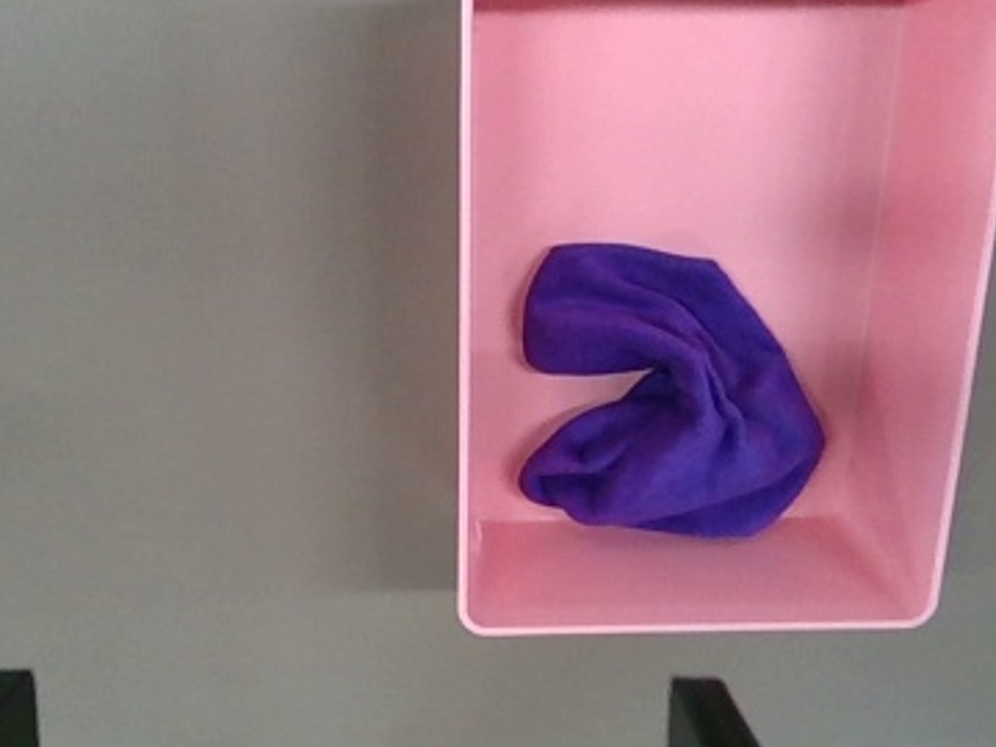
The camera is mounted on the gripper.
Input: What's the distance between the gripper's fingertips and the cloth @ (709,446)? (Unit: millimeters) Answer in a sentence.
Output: Measured from the fingertips, the cloth is 415 millimeters away.
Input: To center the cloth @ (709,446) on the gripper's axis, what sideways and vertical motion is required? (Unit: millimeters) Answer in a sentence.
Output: To center the cloth @ (709,446) on the tool axis, the gripper moves 155 millimeters right and 54 millimeters down.
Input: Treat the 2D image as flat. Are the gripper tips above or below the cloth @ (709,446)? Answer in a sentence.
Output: In the 2D image, the gripper tips are below the cloth @ (709,446).
